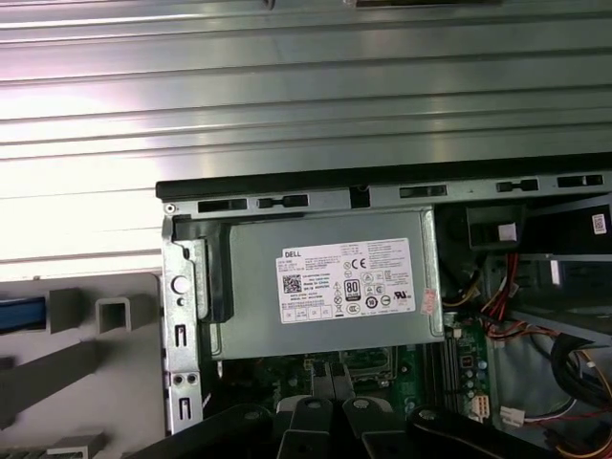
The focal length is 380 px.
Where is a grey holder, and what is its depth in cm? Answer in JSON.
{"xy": [115, 373], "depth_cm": 35.9}
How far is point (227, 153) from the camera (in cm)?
37.7
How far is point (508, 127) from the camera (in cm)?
38.6
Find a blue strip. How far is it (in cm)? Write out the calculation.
Position in the image: (19, 311)
Edge pixels: (21, 299), (24, 329)
Span in pixels = sqrt((24 - 21)^2 + (329 - 299)^2) = 30 px
Actual span ≈ 2.4 cm
Distance = focal length * actual span / span in pixels = 380 * 2.4 / 30 = 30.4 cm
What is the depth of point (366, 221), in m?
0.219
